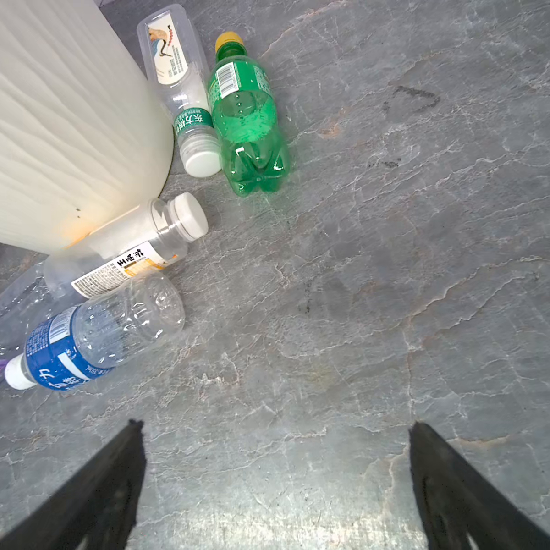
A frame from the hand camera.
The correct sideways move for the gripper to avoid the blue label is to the right.
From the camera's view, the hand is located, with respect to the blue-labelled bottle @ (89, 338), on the right.
